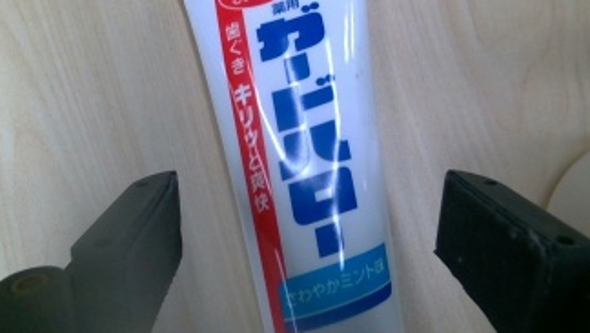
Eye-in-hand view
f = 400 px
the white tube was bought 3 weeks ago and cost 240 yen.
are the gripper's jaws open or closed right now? open
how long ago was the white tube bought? it was bought 3 weeks ago.
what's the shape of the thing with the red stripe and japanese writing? it's a long, slightly tapered tube.
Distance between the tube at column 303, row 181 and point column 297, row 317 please 1.4 in
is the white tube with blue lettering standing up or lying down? lying down
